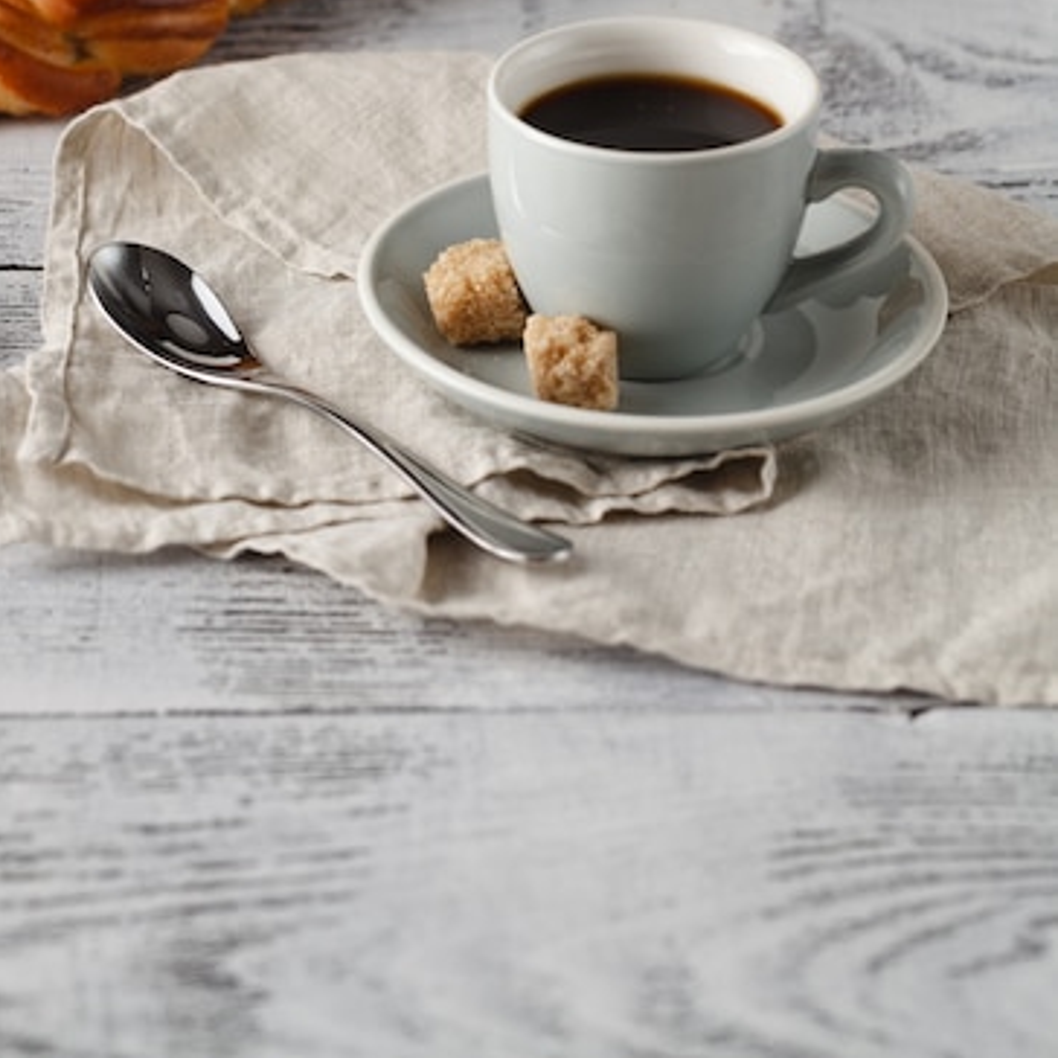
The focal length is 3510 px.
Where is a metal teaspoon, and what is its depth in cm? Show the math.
Location: (233, 364)
Endpoints: (94, 260), (565, 556)
Size in pixels = √((565 - 94)² + (556 - 260)²) = 556 px
Real size ≈ 11.9 cm
Depth = focal length · real size / size in pixels = 3510 · 11.9 / 556 = 75.1 cm
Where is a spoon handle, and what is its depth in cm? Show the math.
Location: (437, 486)
Endpoints: (257, 376), (562, 559)
Size in pixels = √((562 - 257)² + (559 - 376)²) = 356 px
Real size ≈ 6.9 cm
Depth = focal length · real size / size in pixels = 3510 · 6.9 / 356 = 68.0 cm
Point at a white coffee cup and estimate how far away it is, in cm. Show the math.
Location: (669, 199)
Endpoints: (489, 149), (896, 245)
Size in pixels = √((896 - 489)² + (245 - 149)²) = 418 px
Real size ≈ 8.4 cm
Depth = focal length · real size / size in pixels = 3510 · 8.4 / 418 = 70.5 cm
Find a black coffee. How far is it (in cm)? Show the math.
Location: (649, 114)
Endpoints: (521, 111), (777, 117)
Size in pixels = √((777 - 521)² + (117 - 111)²) = 256 px
Real size ≈ 5.3 cm
Depth = focal length · real size / size in pixels = 3510 · 5.3 / 256 = 72.7 cm
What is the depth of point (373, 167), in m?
0.811
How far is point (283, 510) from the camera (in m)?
0.702
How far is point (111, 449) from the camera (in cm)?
71.2
